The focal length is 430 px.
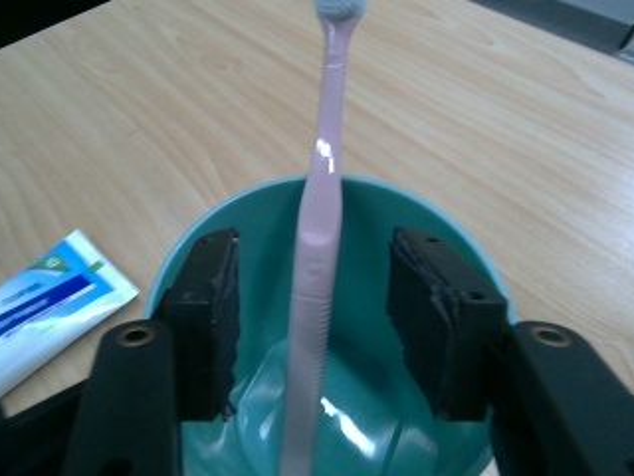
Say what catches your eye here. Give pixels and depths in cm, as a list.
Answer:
- toothbrush (317, 246): 11.7 cm
- cup (256, 213): 12.7 cm

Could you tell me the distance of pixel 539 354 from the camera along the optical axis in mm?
68

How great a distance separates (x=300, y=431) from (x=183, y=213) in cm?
16.3

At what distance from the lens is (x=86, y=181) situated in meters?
0.26

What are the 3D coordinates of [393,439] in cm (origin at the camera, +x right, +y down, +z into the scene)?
(3.0, 8.0, 17.3)

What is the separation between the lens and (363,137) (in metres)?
0.28

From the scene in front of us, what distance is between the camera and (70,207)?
247mm

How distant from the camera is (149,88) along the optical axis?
0.31m

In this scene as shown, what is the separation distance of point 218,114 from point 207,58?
6.8 cm

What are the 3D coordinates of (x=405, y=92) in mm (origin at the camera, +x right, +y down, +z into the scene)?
(60, -100, 303)

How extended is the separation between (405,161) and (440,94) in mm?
70

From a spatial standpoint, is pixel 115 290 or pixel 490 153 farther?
pixel 490 153

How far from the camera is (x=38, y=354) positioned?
0.597 feet

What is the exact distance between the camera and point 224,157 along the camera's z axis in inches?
10.57

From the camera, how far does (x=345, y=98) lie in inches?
11.91

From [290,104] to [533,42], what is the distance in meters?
0.19

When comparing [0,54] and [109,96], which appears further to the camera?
[0,54]

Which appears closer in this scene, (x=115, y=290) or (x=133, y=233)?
(x=115, y=290)
